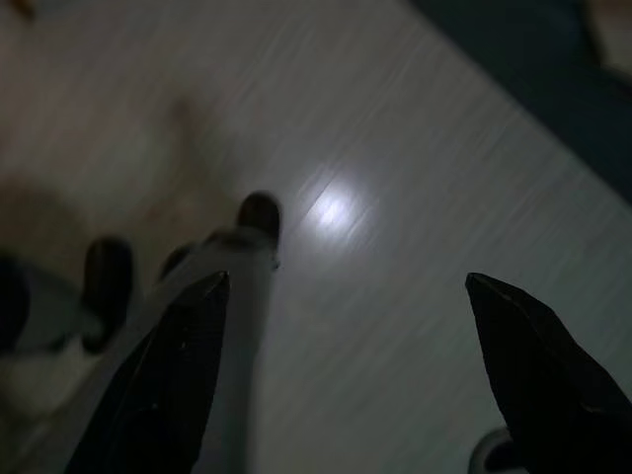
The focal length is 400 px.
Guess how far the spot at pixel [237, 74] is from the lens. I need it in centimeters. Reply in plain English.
That's 58 centimeters.
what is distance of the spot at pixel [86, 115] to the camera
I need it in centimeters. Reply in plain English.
The camera is 58 centimeters from the spot at pixel [86, 115].
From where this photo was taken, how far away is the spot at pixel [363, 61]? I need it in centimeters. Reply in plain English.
The spot at pixel [363, 61] sits about 59 centimeters away.
